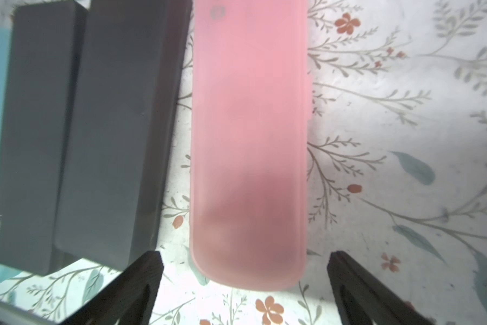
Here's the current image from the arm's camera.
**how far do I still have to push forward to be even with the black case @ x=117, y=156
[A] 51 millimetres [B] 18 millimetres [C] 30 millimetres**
A

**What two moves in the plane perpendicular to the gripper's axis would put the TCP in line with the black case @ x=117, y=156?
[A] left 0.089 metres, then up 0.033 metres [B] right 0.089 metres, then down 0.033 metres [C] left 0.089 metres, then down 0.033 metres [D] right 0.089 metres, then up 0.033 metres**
A

